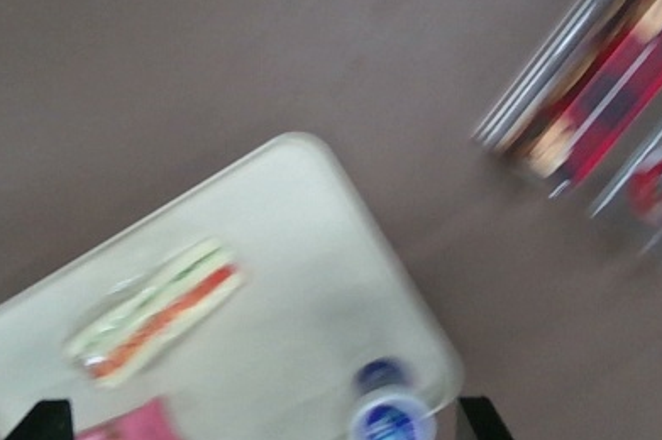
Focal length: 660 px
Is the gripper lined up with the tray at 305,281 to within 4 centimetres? No
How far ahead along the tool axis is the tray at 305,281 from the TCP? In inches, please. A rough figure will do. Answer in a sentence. Only counting the approach direction, the tray at 305,281 is forward of the fingertip plane by 15 inches.
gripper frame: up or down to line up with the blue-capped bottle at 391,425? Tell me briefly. Shift down.
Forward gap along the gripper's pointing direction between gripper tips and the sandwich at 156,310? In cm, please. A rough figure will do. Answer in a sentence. Along the tool axis, the sandwich at 156,310 sits beyond the tool tip by 38 centimetres.
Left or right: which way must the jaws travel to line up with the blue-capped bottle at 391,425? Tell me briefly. The blue-capped bottle at 391,425 lies to the gripper's right.
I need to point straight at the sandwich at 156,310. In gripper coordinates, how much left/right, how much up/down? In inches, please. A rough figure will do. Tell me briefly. Move the gripper 5 inches left and 4 inches down.
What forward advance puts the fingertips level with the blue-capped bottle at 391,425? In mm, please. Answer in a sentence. Projected onto the approach axis, the distance from the fingertips to the blue-capped bottle at 391,425 comes to 303 millimetres.
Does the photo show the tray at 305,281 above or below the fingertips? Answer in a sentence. The tray at 305,281 appears above the fingertips in the photo.
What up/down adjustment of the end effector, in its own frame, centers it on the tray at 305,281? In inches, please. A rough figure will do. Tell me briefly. Go 3 inches down.
